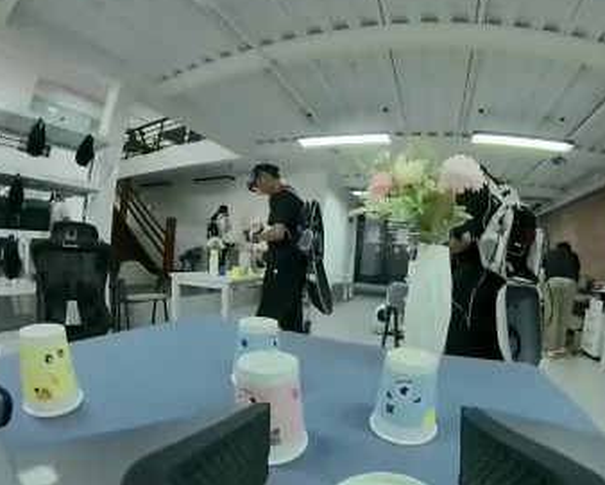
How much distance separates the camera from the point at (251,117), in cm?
~394 cm
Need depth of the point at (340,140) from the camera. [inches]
~134 in
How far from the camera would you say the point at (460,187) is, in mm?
~353 mm
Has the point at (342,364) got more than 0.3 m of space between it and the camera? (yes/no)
Yes
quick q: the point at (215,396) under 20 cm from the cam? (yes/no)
No
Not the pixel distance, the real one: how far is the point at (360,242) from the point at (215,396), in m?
~5.60 m
